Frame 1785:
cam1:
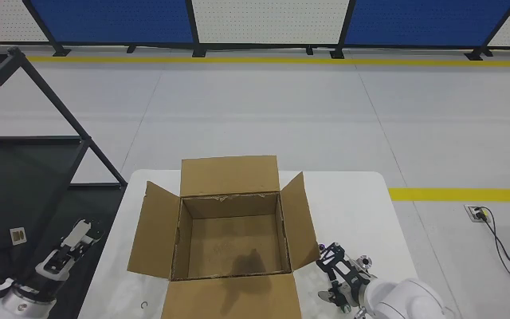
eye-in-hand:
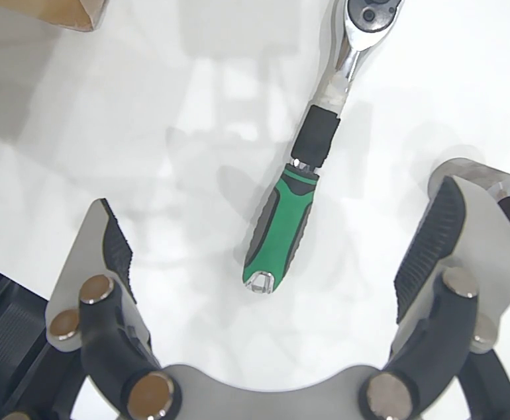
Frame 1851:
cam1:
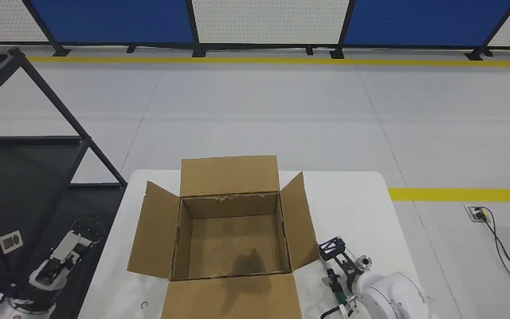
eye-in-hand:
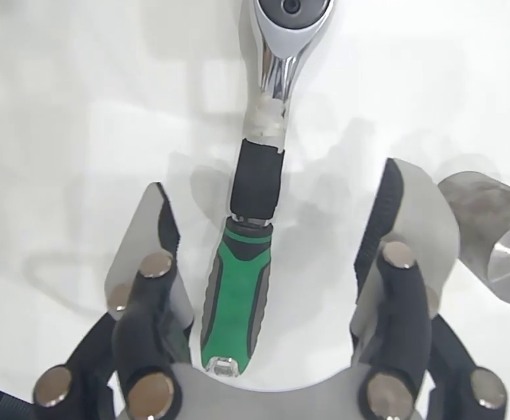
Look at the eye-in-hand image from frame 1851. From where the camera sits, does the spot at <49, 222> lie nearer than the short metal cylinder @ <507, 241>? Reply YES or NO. NO
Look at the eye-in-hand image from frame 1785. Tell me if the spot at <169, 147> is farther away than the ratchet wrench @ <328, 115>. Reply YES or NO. YES
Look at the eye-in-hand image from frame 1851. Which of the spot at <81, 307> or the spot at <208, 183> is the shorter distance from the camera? The spot at <208, 183>
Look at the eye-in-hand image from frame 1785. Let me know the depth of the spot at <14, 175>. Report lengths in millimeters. Roughly 216 millimeters
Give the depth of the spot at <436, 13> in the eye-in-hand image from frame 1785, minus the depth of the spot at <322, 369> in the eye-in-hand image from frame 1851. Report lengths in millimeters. -42 millimeters
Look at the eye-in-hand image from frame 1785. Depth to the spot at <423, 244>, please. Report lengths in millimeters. Roughly 90 millimeters
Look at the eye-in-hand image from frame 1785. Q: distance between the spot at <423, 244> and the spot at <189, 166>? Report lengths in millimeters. Roughly 152 millimeters
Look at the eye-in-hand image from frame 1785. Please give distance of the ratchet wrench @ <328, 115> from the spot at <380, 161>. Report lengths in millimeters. Roughly 51 millimeters
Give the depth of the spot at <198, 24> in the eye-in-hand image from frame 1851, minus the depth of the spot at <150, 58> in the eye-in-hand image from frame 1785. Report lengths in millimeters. -57 millimeters
